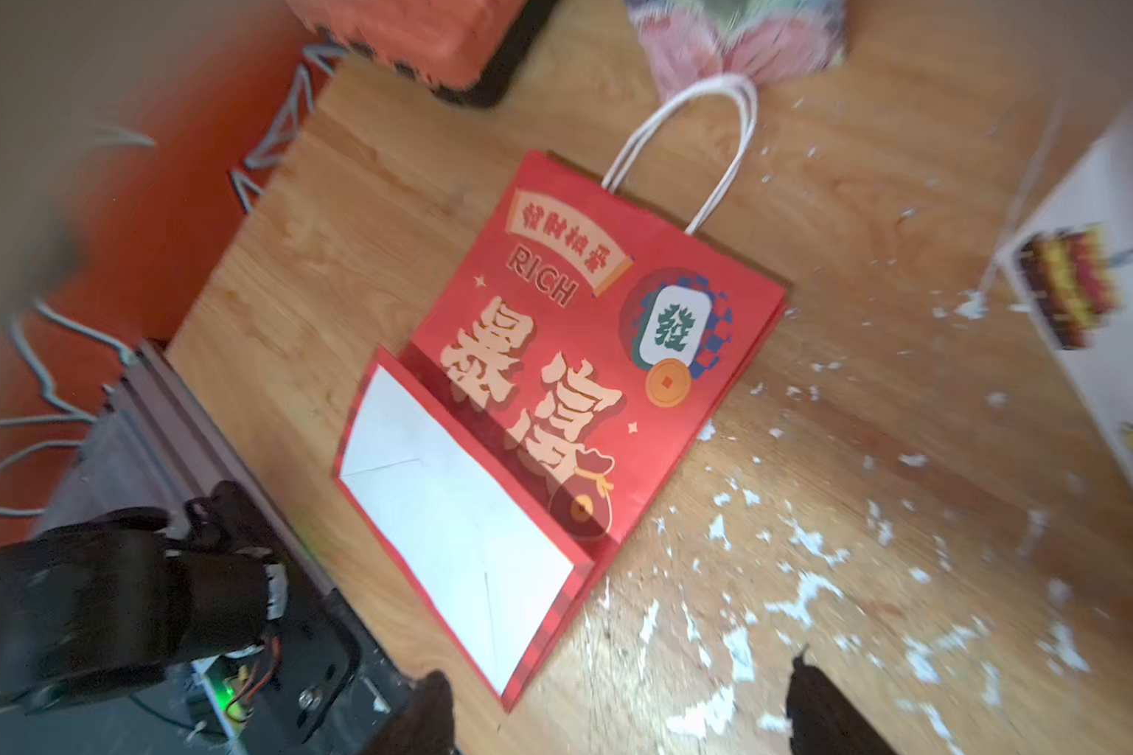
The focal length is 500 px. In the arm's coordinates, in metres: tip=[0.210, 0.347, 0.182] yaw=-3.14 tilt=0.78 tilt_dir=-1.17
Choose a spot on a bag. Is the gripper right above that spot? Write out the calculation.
Bag: pixel (580, 349)
Spot straight below the gripper: (745, 603)
Gap right in the picture ≈ -0.093 m
Gap up in the picture ≈ 0.135 m
Picture right, in the arm's axes = (cos(yaw), sin(yaw)) = (cos(-3.14), sin(-3.14)) = (-1.000, -0.002)
Picture up, in the arm's axes = (-sin(yaw), cos(yaw)) = (0.002, -1.000)
Move = gap right · picture right + gap up · picture up = -0.093 · (-1.000, -0.002) + 0.135 · (0.002, -1.000) = (0.093, -0.135) m
Goal = tip + move = (0.210, 0.347) + (0.093, -0.135) = (0.303, 0.212) m
Distance to move = √(0.093² + (-0.135)²) = 0.164 m
Lined up (within 0.02 m)? 0.164 ≥ 0.02, so no
